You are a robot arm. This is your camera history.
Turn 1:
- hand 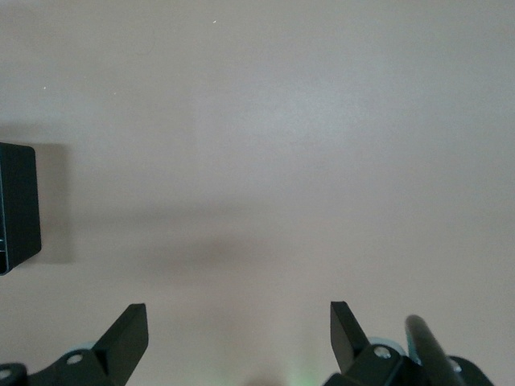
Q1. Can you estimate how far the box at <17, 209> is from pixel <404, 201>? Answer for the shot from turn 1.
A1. Close to 29.3 inches.

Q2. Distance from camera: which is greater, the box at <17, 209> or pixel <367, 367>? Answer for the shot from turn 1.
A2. The box at <17, 209> is more distant.

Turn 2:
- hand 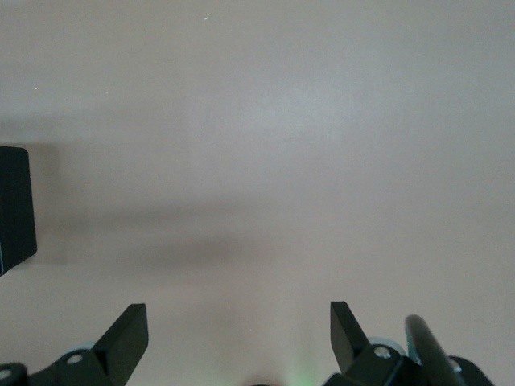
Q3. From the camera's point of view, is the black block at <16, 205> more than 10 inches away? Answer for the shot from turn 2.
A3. yes

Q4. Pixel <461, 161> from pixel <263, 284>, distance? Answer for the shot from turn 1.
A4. roughly 18.9 inches

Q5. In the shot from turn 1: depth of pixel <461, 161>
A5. It's 24.8 inches away.

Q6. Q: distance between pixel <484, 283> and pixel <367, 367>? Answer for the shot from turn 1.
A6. They're about 29.2 inches apart.

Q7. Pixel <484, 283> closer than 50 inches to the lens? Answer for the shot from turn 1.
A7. yes

